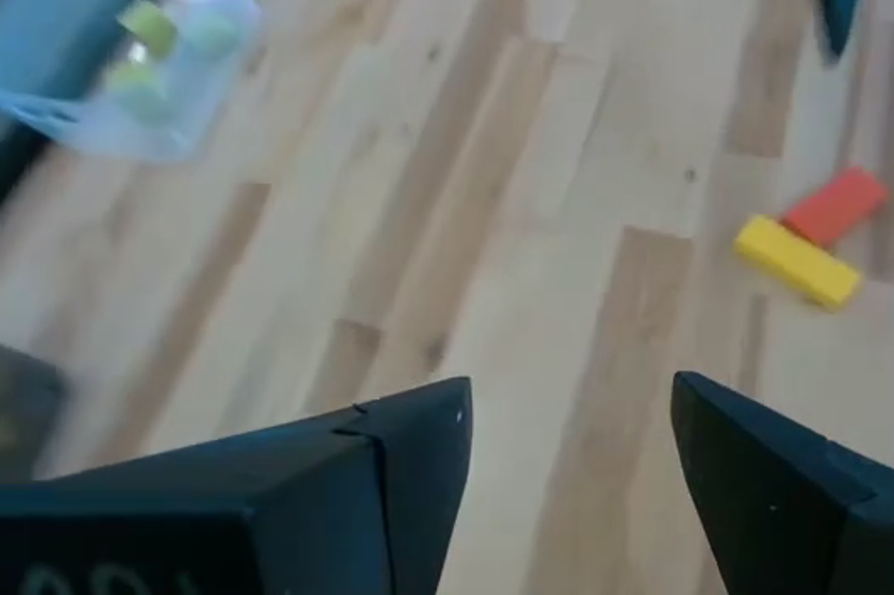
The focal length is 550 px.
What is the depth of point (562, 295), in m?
0.359
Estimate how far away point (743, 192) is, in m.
0.368
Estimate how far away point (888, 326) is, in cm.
32.6
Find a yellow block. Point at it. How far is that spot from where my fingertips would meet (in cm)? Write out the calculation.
Where the fingertips would meet: at (570, 399), depth: about 11.0 cm
Yellow block: at (793, 258), depth: about 33.3 cm
Ahead = object depth - fingertip depth = 33.3 - 11.0 = 22.3 cm
Right of the fingertips: about 15.8 cm
Down from the fingertips: about -4.7 cm
Straight-line distance = sqrt(ahead^2 + right^2 + down^2) = sqrt(22.3^2 + 15.8^2 + (-4.7)^2) = 27.7 cm
